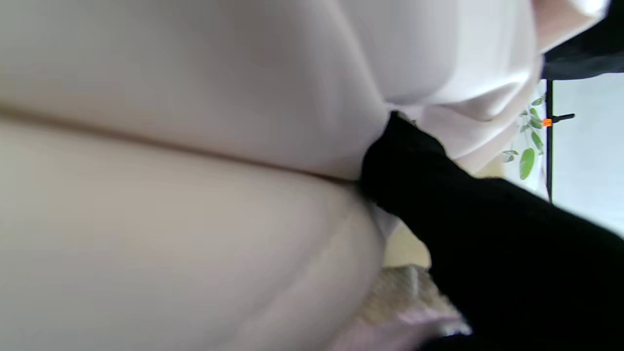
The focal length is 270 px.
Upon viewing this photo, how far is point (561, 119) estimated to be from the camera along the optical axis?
34.32 inches

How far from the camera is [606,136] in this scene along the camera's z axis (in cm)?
85.5

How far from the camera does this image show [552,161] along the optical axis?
36.68 inches

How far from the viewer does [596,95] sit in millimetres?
860

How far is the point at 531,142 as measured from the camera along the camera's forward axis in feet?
2.598

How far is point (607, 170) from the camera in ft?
2.831

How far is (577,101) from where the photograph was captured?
882 mm

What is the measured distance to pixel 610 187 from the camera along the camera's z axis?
34.08 inches
